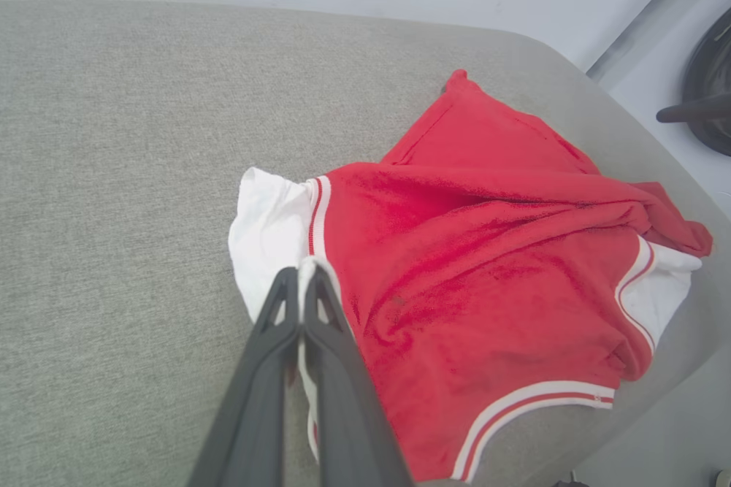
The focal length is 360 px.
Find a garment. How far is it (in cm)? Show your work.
Location: (470, 292)
Edges: (364, 163), (612, 403)
Apparent span = √((612 − 364)² + (403 − 163)²) = 345 px
Physical span ≈ 23.8 cm
Distance from the camera = focal length × physical span / apparent span = 360 × 23.8 / 345 = 24.8 cm
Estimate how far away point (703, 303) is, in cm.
31.6
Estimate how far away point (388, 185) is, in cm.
25.2
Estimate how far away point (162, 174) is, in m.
0.23
